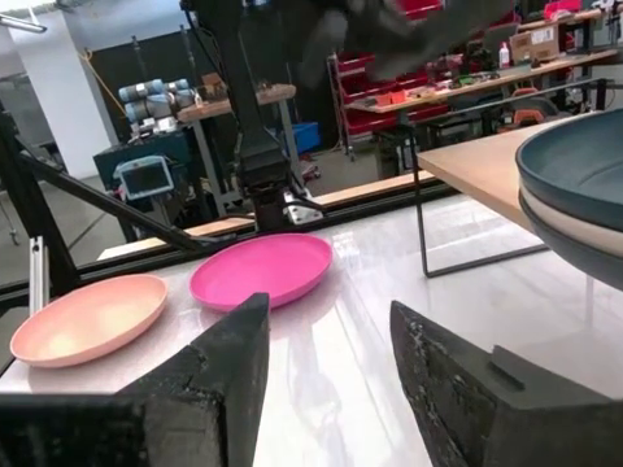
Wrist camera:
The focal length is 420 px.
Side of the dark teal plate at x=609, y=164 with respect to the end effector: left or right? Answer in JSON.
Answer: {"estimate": "right"}
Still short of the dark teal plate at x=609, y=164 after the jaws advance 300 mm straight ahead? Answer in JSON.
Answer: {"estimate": false}
